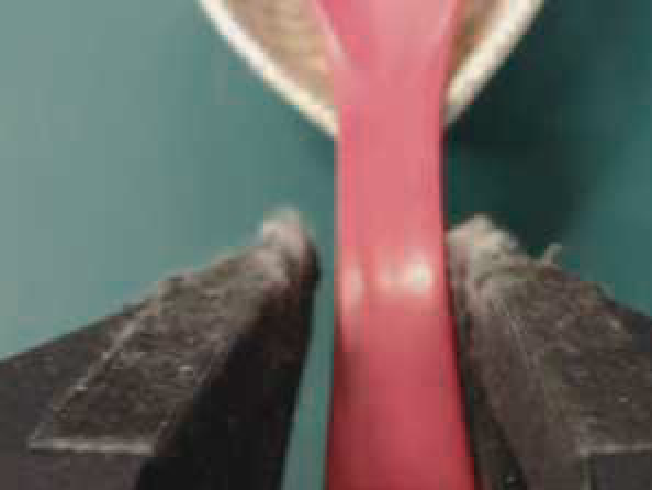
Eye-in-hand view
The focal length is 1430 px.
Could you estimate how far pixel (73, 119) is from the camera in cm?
About 23.8 centimetres from the camera.
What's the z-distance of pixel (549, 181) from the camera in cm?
It's 22.4 centimetres away.
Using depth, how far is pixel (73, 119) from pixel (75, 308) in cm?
I'd say 3.5 centimetres.
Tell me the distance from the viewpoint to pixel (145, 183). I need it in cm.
Maybe 23.1 centimetres.
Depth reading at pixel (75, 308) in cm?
Roughly 22.1 centimetres from the viewpoint.
